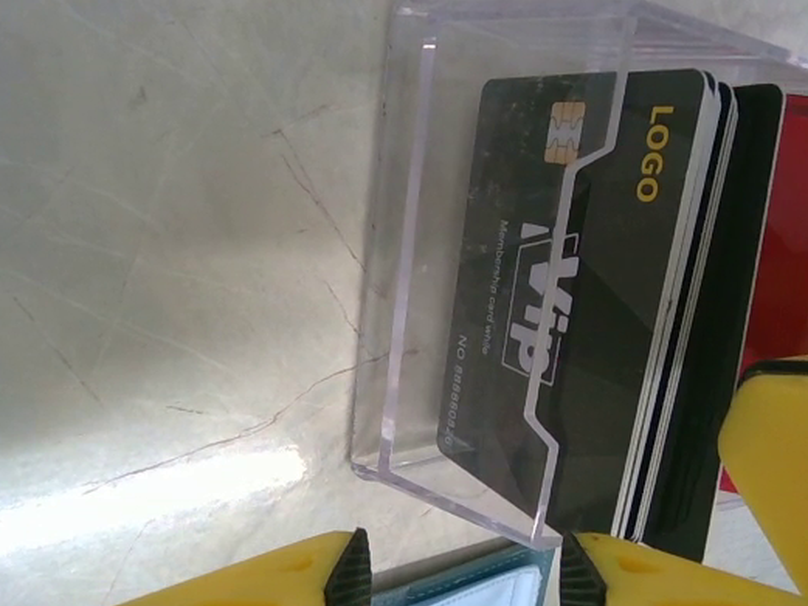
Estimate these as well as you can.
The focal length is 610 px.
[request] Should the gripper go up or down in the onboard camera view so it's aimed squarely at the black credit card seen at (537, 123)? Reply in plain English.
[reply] From the wrist cam's viewpoint, getting the tool on the black credit card seen at (537, 123) means going up.
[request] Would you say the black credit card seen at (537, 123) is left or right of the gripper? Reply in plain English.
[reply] To center on the black credit card seen at (537, 123), the arm must translate right.
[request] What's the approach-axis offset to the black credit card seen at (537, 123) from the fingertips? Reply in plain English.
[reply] Along the gripper's pointing direction, the black credit card seen at (537, 123) lies ahead of the fingertips by 6.6 cm.
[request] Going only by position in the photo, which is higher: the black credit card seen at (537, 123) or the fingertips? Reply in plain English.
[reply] In the photo, the black credit card seen at (537, 123) appears higher than the fingertips.
